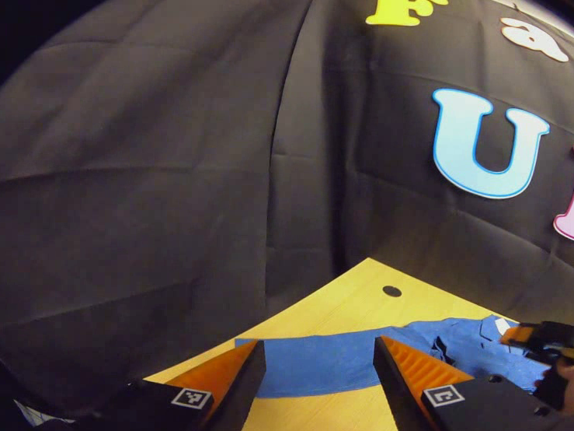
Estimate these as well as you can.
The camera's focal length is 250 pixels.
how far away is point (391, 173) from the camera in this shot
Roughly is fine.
Around 62 centimeters.
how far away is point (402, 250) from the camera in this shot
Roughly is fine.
Around 63 centimeters.
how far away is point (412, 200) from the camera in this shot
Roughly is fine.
Around 60 centimeters.
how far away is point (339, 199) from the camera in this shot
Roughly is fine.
Around 73 centimeters.
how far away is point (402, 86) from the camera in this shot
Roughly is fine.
Around 55 centimeters.
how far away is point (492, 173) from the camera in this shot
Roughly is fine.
Around 45 centimeters.
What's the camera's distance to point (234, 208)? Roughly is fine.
Close to 67 centimeters.
